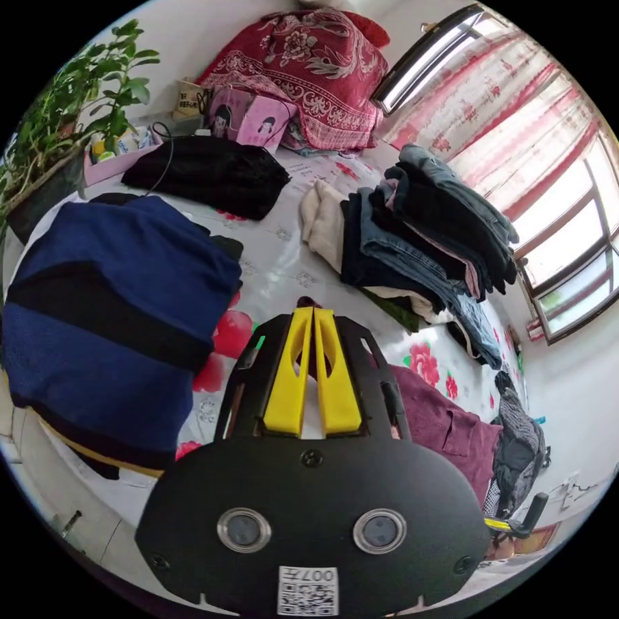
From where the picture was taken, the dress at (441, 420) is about 0.383 m away.
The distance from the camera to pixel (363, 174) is 0.951 m.
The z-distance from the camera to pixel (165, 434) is 0.125 m.
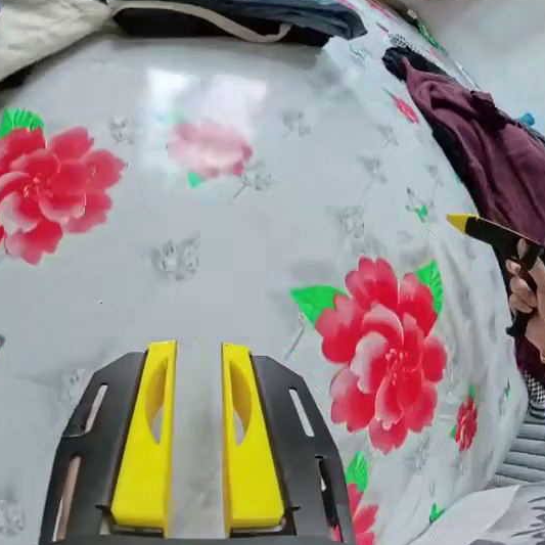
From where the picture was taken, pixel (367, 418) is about 0.243 m away.
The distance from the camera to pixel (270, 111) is 0.330 m.
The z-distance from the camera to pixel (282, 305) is 0.240 m.
